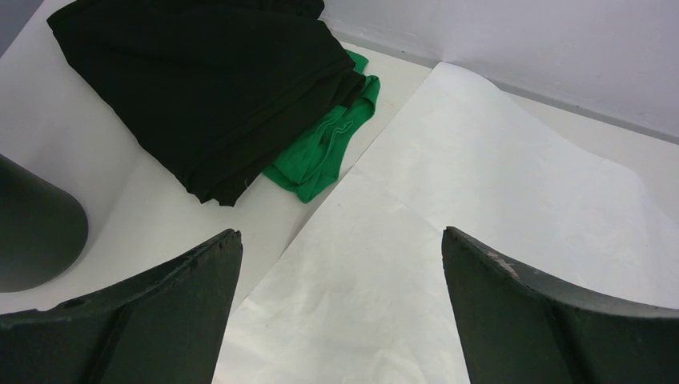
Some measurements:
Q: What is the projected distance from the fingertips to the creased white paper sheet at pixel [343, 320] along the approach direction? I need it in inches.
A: Counting only the direction the gripper points, the creased white paper sheet at pixel [343, 320] is ahead of the jaw tips by 1.6 in.
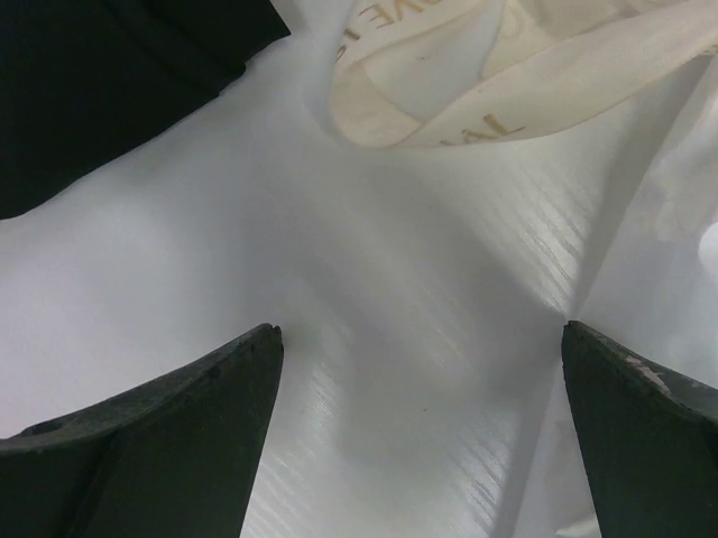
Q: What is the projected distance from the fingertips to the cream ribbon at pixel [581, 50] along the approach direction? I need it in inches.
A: Counting only the direction the gripper points, the cream ribbon at pixel [581, 50] is ahead of the jaw tips by 1.8 in.
